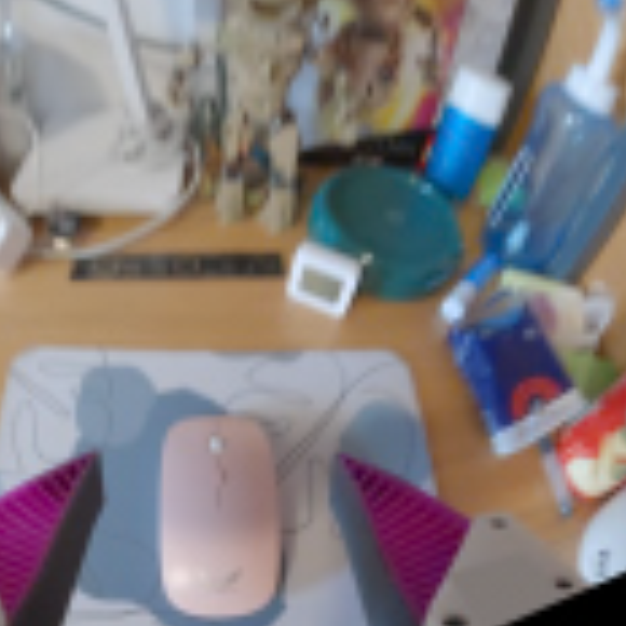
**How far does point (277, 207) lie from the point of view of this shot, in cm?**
approximately 36.3 cm

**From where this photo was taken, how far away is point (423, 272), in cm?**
approximately 33.1 cm

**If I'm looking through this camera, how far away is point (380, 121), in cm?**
approximately 40.0 cm

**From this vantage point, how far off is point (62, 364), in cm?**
approximately 27.2 cm

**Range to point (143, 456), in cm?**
approximately 25.0 cm

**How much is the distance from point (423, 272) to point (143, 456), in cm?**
approximately 22.2 cm

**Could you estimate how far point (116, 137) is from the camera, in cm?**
approximately 37.4 cm

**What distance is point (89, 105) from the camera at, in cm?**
approximately 39.6 cm

